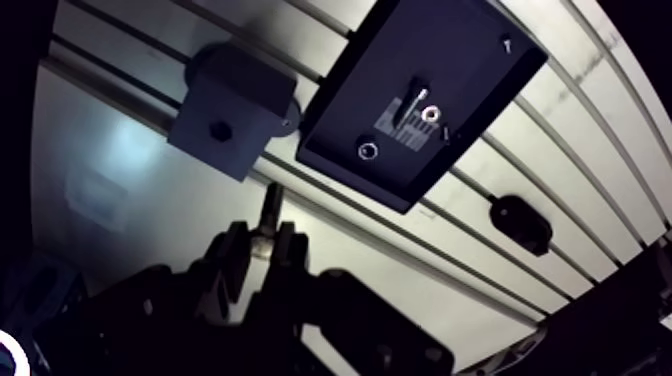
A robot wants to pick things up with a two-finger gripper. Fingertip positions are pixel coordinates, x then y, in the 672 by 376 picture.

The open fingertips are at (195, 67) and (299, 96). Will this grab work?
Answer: Yes

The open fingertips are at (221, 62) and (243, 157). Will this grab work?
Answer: No

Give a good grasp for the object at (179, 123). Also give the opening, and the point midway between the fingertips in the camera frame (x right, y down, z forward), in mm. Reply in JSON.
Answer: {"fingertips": [[187, 86], [278, 138]], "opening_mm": 90, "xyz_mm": [-83, -72, 306]}

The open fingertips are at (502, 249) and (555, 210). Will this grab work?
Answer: Yes

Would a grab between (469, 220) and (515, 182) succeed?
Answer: No

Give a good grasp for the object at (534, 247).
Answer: [[509, 242], [540, 211]]

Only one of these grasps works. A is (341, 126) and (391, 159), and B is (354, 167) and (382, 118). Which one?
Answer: A

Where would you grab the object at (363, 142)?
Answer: [[338, 124], [394, 161]]

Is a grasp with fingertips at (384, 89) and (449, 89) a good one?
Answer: Yes

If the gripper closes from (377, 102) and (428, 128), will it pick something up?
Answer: Yes

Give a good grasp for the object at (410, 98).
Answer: [[386, 95], [431, 117]]

